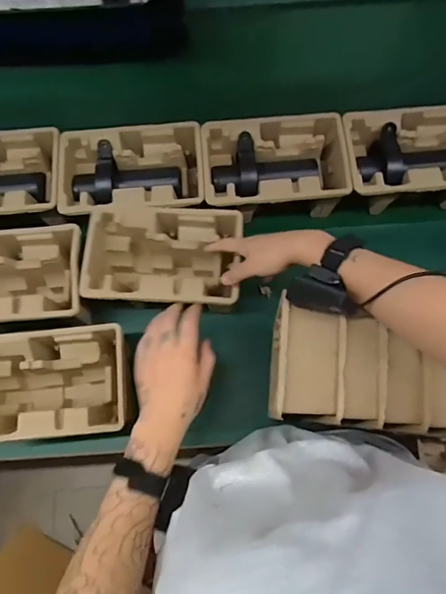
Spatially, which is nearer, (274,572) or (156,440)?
(274,572)

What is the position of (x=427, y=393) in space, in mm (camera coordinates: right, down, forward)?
(216, 102, 449)

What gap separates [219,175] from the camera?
0.70 m

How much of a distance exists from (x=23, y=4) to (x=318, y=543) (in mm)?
1018

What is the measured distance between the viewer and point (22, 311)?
606mm

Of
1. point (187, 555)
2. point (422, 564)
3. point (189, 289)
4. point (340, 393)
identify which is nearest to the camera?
point (422, 564)

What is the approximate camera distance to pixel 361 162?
0.71 metres

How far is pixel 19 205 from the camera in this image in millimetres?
643

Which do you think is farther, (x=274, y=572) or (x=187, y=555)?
(x=187, y=555)

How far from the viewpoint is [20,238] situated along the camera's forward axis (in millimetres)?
629

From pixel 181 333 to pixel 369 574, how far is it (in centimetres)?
32.5

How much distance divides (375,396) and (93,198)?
0.50m

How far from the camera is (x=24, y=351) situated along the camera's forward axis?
598 mm

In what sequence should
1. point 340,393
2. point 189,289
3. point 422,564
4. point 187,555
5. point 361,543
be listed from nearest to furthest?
1. point 422,564
2. point 361,543
3. point 187,555
4. point 340,393
5. point 189,289

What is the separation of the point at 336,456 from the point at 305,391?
7.8 cm

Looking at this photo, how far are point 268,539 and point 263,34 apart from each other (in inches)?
55.29

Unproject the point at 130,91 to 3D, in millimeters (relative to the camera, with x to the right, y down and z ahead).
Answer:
(-201, -447, 922)

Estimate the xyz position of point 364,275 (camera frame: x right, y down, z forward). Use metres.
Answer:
(0.143, -0.022, 0.427)

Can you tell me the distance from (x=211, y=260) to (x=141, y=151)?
21.8cm

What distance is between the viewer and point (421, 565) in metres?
0.20

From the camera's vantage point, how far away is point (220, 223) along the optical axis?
636 mm

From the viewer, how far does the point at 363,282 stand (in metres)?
0.43

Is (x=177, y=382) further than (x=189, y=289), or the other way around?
(x=189, y=289)
